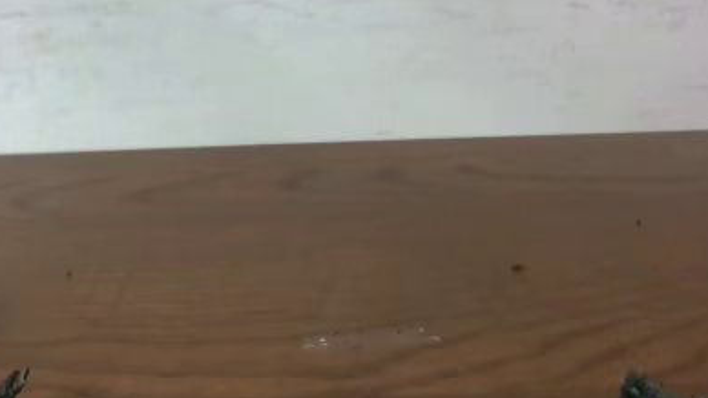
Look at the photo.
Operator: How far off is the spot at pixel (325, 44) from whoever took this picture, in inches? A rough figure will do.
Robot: 22 in
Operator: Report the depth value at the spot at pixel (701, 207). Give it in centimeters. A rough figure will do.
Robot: 48 cm
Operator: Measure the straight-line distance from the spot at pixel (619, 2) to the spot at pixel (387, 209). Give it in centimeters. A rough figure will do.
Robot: 29 cm
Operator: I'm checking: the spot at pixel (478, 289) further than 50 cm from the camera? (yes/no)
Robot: no
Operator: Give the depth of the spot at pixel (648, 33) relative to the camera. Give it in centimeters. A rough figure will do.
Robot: 58 cm
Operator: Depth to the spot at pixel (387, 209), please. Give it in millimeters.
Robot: 482 mm
